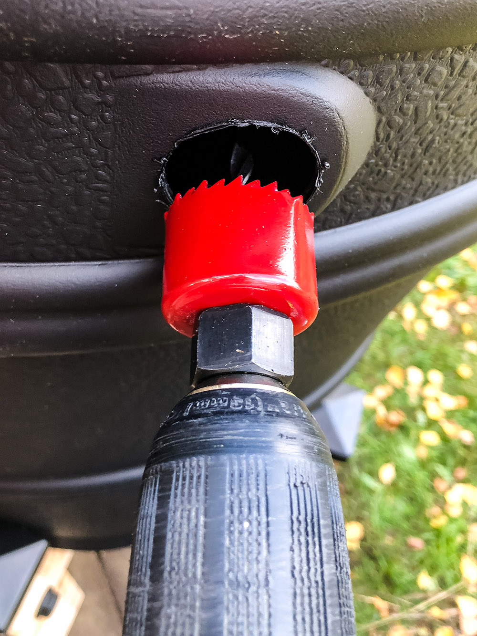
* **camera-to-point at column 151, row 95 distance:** 16.1 cm
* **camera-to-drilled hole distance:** 19.8 cm
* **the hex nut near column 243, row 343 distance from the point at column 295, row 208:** 3.1 cm
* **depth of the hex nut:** 16.6 cm
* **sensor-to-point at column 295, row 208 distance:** 17.6 cm
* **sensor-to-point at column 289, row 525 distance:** 14.8 cm
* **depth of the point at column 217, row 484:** 14.9 cm
